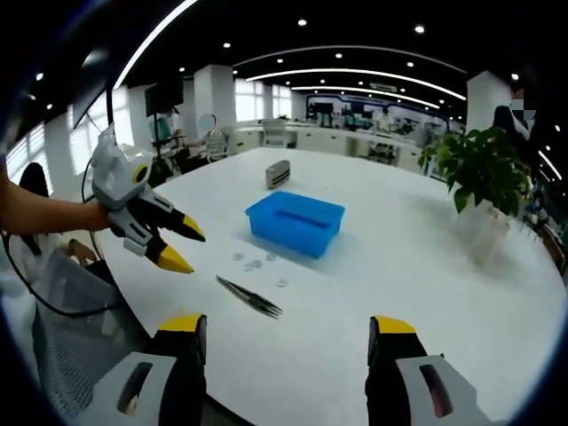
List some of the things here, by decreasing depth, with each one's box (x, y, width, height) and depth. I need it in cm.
- black monitor: [313, 103, 21, 11]; 478.5 cm
- black monitor: [351, 102, 13, 12]; 435.8 cm
- gray mesh chair: [263, 119, 28, 29]; 283.0 cm
- gray mesh chair: [205, 131, 23, 31]; 209.2 cm
- black monitor: [145, 79, 39, 37]; 119.3 cm
- gray metal box: [266, 160, 24, 29]; 57.2 cm
- blue plastic box: [246, 191, 99, 67]; 39.9 cm
- black tweezers: [217, 275, 66, 44]; 24.7 cm

